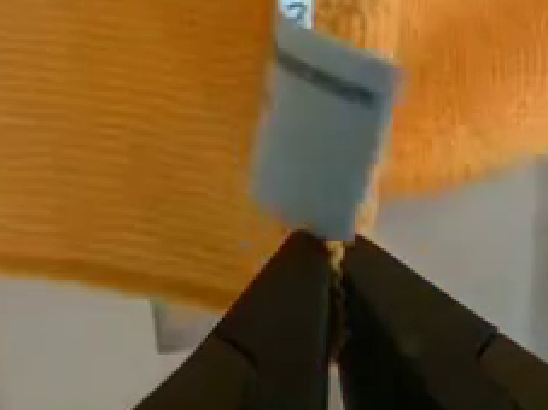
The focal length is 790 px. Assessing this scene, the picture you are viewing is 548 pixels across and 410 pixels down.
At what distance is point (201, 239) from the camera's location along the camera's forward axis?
0.14 metres

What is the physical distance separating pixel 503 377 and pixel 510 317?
0.12m

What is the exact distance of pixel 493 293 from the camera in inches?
7.23

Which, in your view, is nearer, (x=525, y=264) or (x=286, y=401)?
(x=286, y=401)

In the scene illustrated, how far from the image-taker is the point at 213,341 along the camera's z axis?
7.4 centimetres

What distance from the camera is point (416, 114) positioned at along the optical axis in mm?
153

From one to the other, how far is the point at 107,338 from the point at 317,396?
4.14 inches

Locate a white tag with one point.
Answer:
(322, 133)

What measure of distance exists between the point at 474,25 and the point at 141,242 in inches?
3.06

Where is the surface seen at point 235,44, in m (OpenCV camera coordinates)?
(-0.007, -0.029, 0.139)

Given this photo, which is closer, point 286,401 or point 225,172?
point 286,401

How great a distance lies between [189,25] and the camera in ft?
0.46

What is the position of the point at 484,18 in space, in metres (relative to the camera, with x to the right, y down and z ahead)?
(0.042, -0.037, 0.154)

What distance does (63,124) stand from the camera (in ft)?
0.47

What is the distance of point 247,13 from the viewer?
0.14 metres

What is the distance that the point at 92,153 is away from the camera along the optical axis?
0.14 meters

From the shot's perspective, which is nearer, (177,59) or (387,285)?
(387,285)

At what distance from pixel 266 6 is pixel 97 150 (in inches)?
1.60
